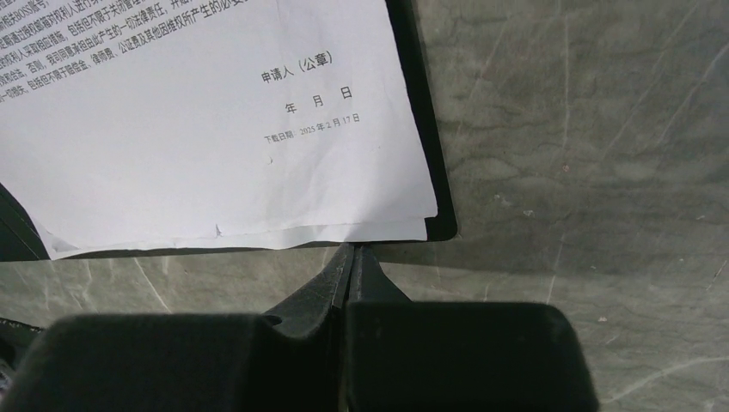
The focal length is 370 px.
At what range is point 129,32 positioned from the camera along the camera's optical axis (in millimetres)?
121

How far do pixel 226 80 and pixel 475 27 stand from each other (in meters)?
0.079

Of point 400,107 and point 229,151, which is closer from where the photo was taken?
point 400,107

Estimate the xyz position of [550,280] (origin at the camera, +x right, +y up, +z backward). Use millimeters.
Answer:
(65, -28, -135)

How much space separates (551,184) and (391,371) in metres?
0.102

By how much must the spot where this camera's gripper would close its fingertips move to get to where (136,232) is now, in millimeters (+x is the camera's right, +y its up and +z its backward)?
(-111, 5, -34)

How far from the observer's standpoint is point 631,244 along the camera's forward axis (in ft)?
0.389

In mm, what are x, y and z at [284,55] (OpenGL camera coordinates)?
(-26, 45, -111)

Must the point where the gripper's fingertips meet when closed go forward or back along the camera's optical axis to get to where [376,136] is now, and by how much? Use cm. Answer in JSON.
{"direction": "back", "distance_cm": 3.1}

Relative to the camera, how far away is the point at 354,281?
0.102 m

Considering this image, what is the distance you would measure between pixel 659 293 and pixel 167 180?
0.191 meters

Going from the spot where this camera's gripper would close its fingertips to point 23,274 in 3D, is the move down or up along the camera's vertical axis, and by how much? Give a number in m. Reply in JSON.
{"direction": "down", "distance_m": 0.029}

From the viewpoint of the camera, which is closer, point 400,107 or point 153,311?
point 400,107

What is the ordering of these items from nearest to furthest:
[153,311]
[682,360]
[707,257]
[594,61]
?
[594,61] → [707,257] → [682,360] → [153,311]

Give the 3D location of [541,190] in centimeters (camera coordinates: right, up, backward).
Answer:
(5.3, 0.4, -11.6)

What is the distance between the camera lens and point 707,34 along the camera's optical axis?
0.084 m

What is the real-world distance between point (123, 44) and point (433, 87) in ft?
0.343

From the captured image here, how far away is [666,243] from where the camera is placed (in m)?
0.115

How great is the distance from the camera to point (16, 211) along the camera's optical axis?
0.205m

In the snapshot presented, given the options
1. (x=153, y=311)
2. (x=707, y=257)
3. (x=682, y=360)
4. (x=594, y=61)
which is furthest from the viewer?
(x=153, y=311)

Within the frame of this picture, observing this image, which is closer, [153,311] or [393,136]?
[393,136]

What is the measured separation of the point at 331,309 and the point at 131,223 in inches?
5.80

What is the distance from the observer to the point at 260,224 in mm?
156

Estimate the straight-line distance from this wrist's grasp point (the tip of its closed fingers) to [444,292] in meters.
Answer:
0.040

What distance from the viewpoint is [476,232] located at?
0.132m

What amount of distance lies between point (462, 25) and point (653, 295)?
112 millimetres

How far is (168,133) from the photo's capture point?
0.462 ft
